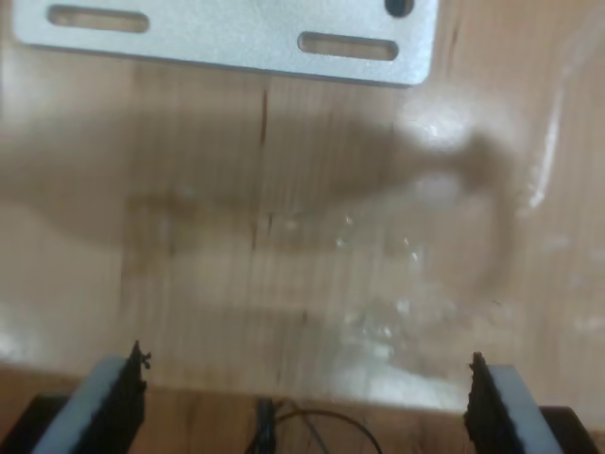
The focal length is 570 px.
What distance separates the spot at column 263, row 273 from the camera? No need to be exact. Roughly 179mm.
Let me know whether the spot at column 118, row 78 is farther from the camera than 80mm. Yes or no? Yes.
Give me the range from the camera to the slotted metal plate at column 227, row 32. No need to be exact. Roughly 161mm.
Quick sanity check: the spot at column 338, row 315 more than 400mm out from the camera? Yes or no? No.
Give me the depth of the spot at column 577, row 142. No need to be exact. Roughly 171mm.
